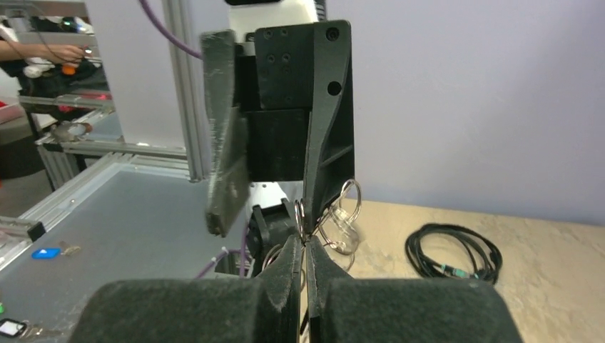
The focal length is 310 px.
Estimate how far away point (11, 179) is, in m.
2.100
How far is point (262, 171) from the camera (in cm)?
21.6
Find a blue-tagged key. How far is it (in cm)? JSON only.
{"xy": [47, 253], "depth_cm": 55.7}
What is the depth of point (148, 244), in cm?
59.4
